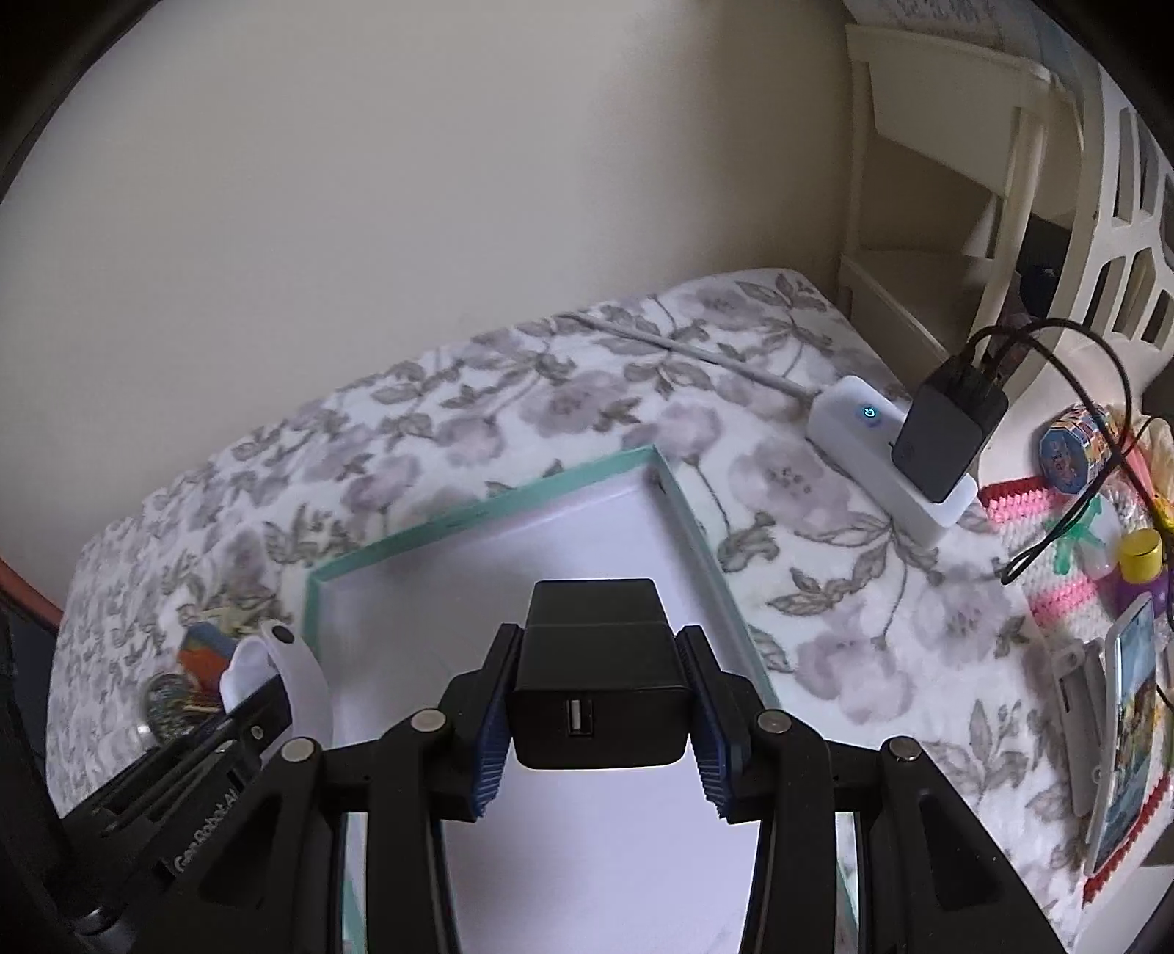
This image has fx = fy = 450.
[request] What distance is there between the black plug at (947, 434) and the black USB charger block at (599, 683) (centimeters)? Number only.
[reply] 19.7
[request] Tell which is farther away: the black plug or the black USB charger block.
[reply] black plug
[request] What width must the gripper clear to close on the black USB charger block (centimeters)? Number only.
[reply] 3.7
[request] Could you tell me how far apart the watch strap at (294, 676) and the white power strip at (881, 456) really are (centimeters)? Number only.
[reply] 30.5
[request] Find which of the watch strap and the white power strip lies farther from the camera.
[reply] white power strip
